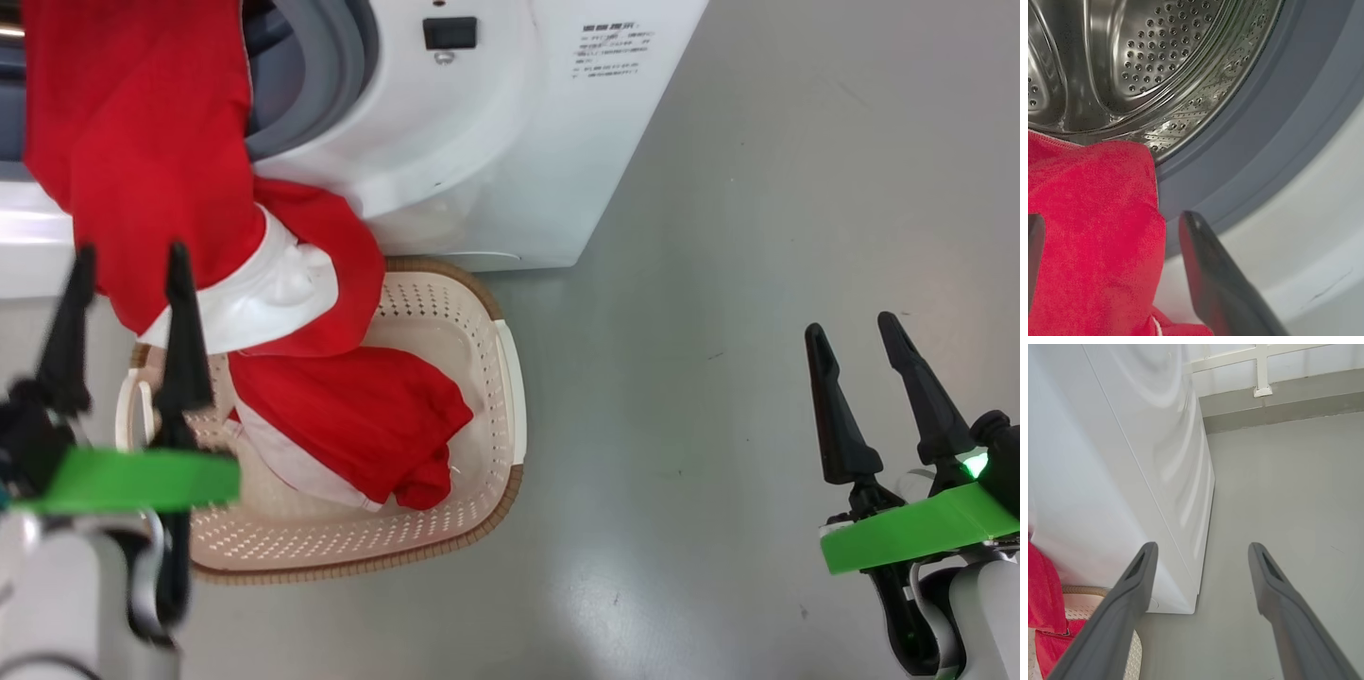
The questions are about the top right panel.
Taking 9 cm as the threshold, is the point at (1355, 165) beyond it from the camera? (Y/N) Y.
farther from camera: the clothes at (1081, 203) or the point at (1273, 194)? The point at (1273, 194).
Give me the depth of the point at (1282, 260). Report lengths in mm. Approx. 229 mm.
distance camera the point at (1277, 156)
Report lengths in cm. Approx. 18.1 cm.
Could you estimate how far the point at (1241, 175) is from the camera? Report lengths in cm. Approx. 18.7 cm.
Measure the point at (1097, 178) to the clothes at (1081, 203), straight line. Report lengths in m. Approx. 0.017 m.
